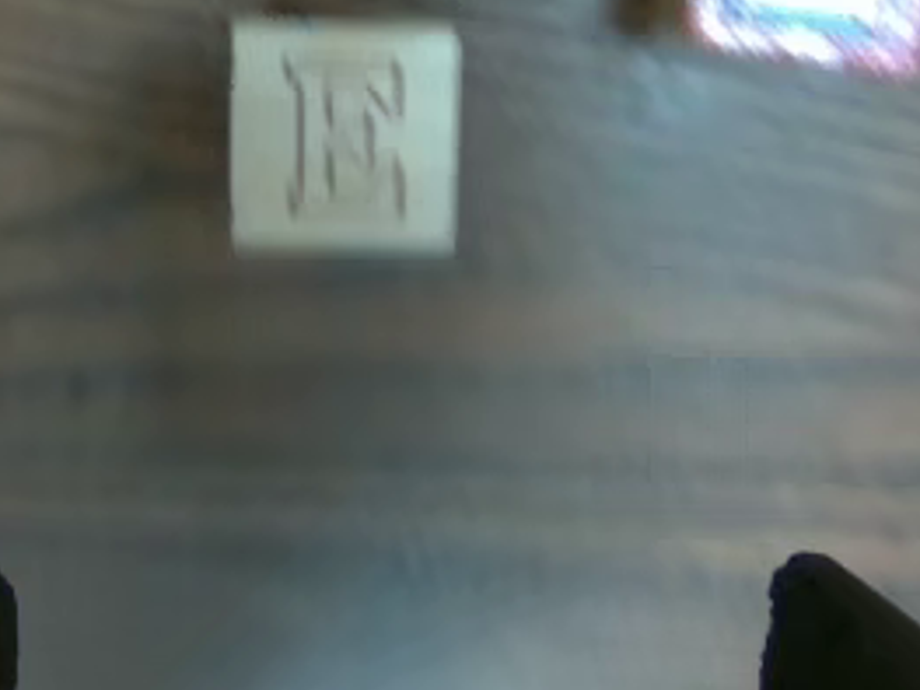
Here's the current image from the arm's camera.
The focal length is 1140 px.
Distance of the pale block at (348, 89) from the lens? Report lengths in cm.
That's 14.9 centimeters.
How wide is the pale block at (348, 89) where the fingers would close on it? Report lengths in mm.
Roughly 30 millimeters.
